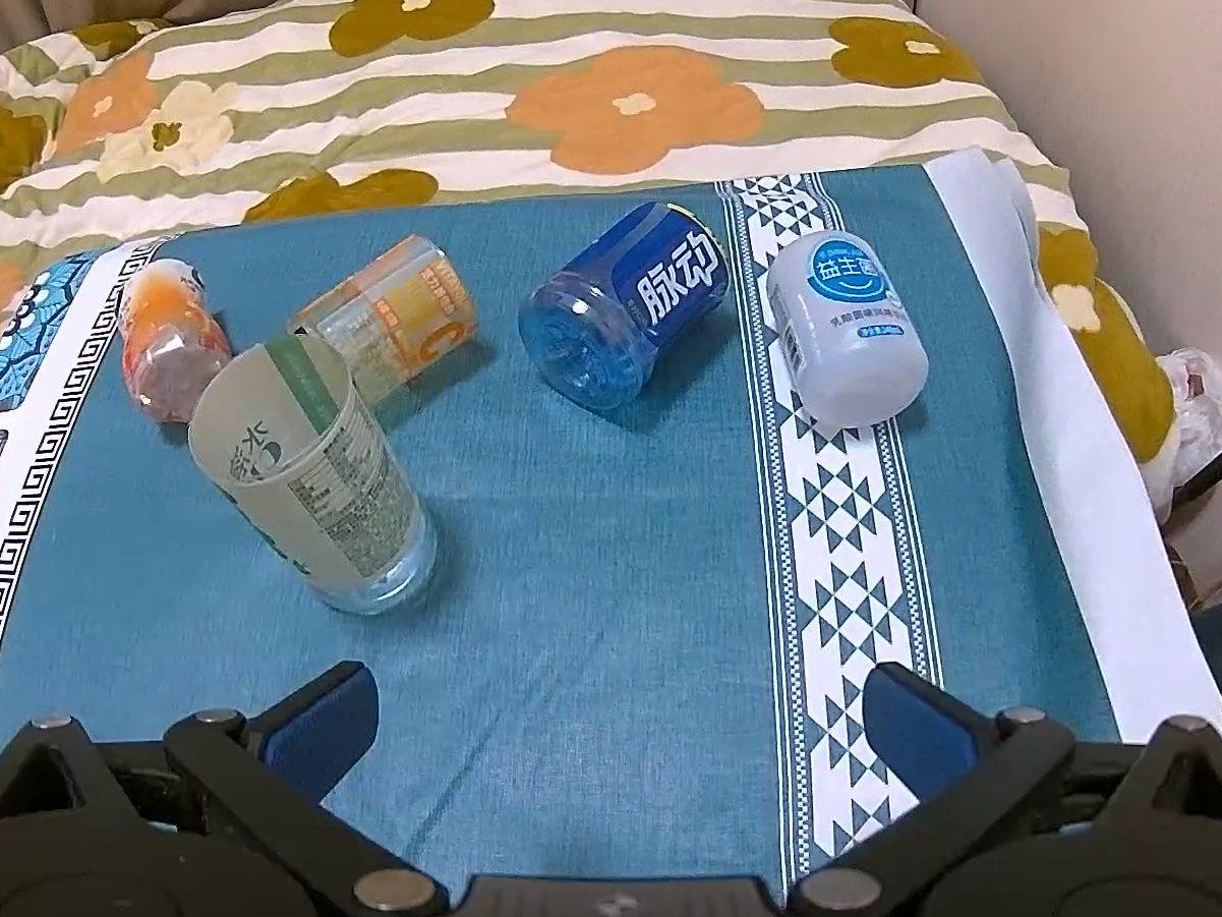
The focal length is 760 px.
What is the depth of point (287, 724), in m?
0.102
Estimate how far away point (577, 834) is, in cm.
26.1
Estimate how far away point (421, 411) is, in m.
0.364
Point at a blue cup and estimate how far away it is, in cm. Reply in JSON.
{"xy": [625, 307], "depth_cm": 31.4}
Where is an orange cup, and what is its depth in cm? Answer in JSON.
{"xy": [172, 353], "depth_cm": 32.8}
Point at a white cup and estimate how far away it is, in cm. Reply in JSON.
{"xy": [849, 333], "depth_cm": 30.3}
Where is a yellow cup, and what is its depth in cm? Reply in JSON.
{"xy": [391, 323], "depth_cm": 32.7}
